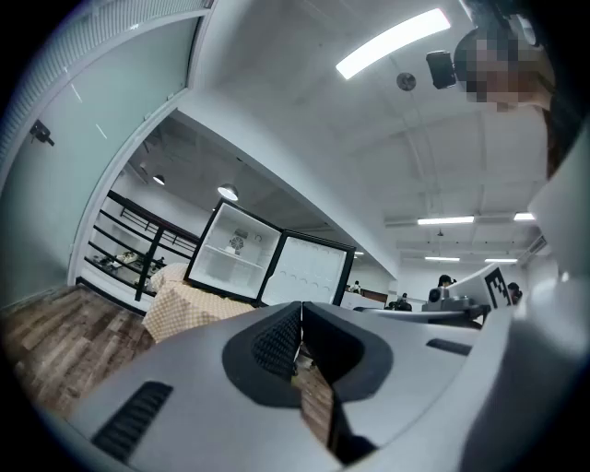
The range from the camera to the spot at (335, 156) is 2.7 metres.
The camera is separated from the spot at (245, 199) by 4.2 metres.
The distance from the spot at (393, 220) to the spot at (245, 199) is 4.8 metres.
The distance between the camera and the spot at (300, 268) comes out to 0.7 metres.
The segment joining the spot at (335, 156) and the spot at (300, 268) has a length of 2.8 metres.
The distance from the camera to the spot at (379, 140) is 2.2 metres.
